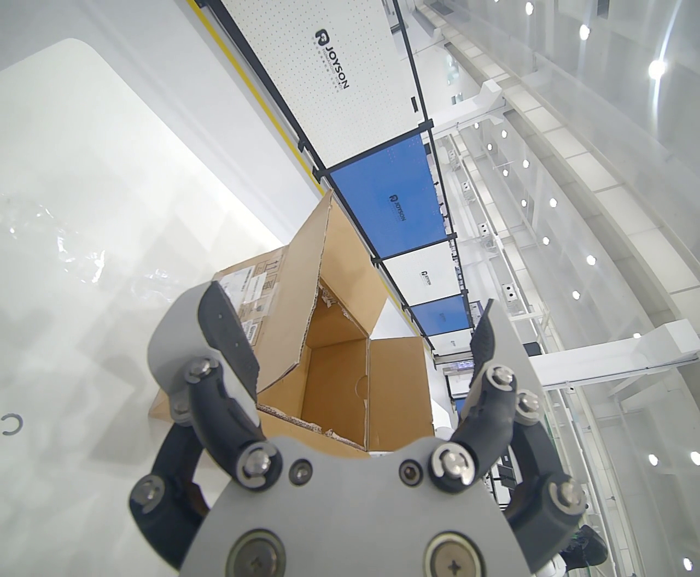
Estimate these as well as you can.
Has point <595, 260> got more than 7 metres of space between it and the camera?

no

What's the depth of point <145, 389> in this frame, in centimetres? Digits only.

30.7

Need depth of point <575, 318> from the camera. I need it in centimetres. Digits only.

567.2

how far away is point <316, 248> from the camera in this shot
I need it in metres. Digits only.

0.267

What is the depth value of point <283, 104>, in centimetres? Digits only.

207.0

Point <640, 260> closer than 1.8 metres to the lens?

no

